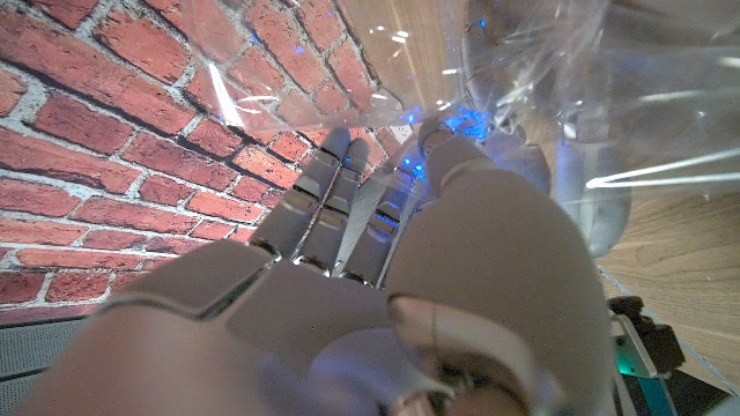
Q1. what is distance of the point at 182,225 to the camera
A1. 0.564 m

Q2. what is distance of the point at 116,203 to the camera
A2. 0.445 m

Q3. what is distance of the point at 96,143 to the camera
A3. 0.368 m

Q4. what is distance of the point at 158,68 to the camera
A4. 0.351 m

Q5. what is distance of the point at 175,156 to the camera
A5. 0.448 m

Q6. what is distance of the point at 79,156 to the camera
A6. 0.366 m

